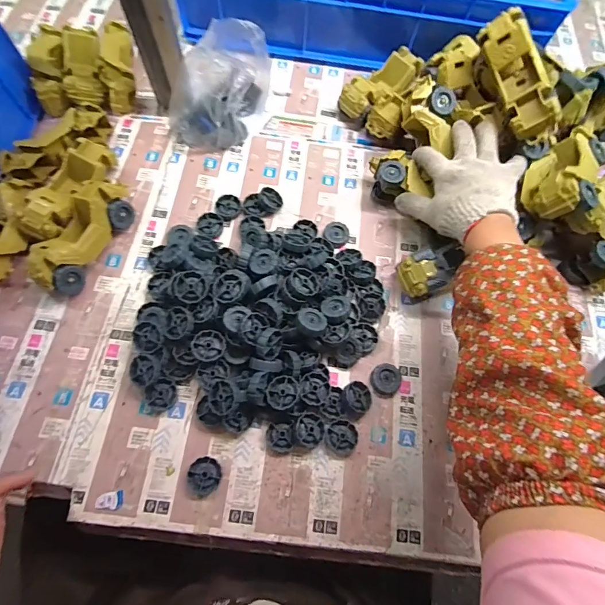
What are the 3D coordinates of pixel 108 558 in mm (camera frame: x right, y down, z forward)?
(-275, 362, 531)

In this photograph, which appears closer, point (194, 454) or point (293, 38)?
point (194, 454)

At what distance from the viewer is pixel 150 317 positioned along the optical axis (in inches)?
18.69

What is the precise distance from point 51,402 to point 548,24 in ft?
2.987

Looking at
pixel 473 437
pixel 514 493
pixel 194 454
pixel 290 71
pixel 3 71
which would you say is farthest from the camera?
pixel 290 71

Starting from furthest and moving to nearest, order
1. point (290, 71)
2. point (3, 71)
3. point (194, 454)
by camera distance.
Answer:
1. point (290, 71)
2. point (3, 71)
3. point (194, 454)

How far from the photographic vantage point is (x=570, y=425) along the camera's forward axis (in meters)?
0.263

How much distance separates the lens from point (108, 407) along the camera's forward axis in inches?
18.16

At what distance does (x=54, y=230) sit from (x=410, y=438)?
0.541m

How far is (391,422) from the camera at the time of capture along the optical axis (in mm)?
473

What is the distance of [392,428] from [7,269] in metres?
0.548

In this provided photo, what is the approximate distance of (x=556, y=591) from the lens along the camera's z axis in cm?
19.6

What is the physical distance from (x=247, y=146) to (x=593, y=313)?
58.5 centimetres

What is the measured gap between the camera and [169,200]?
57.1 cm

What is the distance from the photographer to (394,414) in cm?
47.7

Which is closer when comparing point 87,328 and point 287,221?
point 87,328

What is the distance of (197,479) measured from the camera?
1.409ft

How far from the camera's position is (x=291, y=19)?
709mm

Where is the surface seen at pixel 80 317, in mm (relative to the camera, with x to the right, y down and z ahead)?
(-297, 20, 502)

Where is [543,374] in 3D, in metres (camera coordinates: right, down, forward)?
(0.190, 0.057, 0.295)

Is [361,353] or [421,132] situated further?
[421,132]

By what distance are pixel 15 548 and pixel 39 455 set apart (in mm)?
297

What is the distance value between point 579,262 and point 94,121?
76.0 cm
